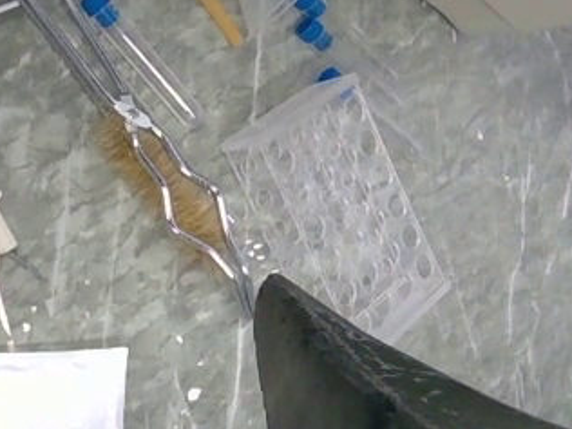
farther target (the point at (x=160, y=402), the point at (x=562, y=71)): the point at (x=562, y=71)
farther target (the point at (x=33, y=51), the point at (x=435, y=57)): the point at (x=435, y=57)
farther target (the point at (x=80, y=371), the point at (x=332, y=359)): the point at (x=80, y=371)
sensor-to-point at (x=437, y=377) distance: 10 cm
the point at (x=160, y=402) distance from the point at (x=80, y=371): 5 cm
